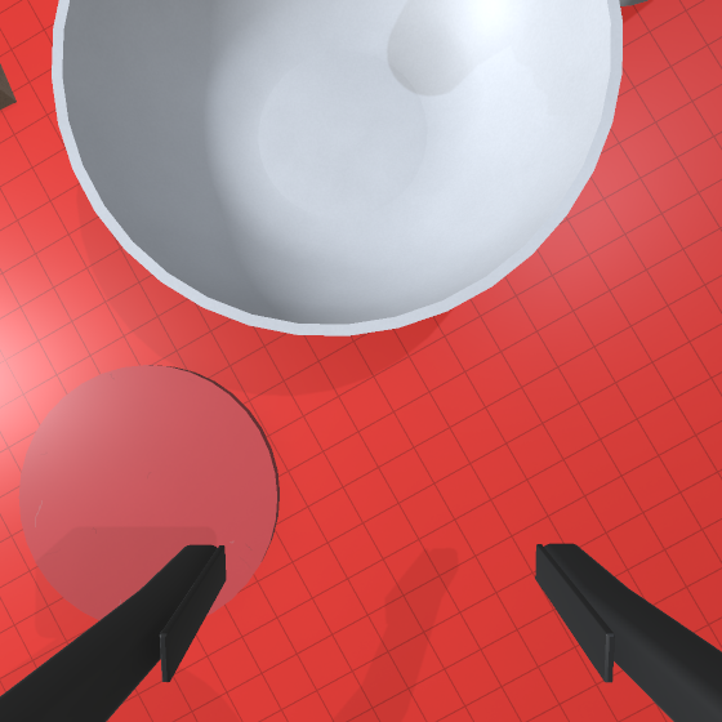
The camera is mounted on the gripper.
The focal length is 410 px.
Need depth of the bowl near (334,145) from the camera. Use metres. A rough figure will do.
~0.14m.
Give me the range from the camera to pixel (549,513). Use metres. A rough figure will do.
~0.14m.
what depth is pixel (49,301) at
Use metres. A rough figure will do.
~0.15m.
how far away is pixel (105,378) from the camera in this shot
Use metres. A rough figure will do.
~0.15m.
